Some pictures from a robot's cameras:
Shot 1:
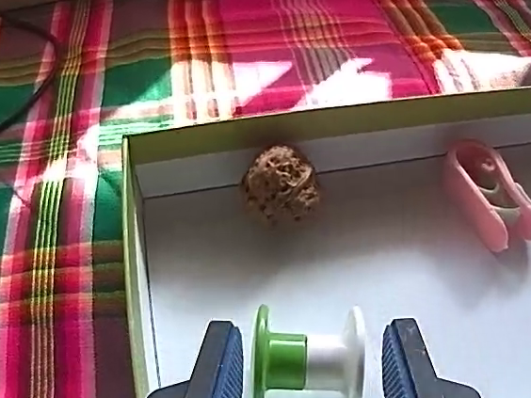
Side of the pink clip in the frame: right.
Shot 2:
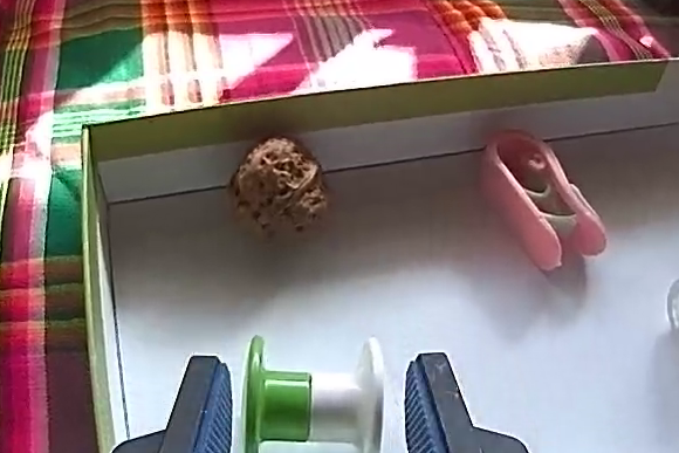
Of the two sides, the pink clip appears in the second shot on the right.
